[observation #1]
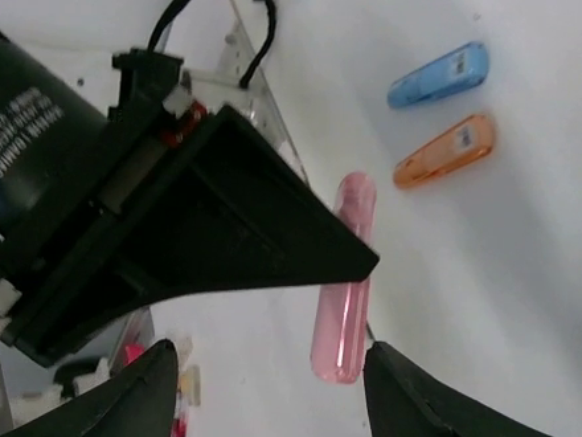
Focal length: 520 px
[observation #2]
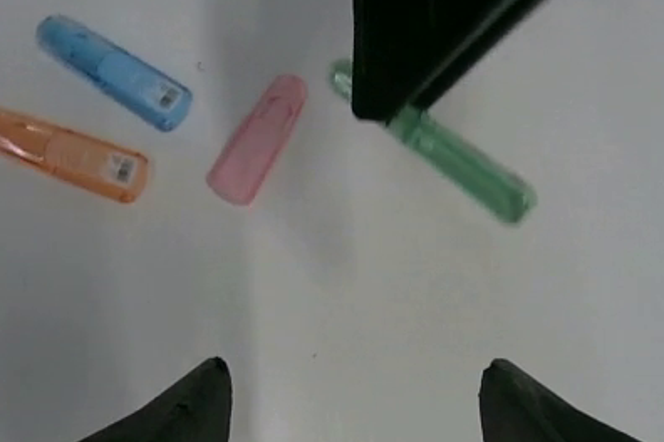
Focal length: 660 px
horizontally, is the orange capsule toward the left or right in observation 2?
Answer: left
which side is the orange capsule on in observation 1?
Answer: right
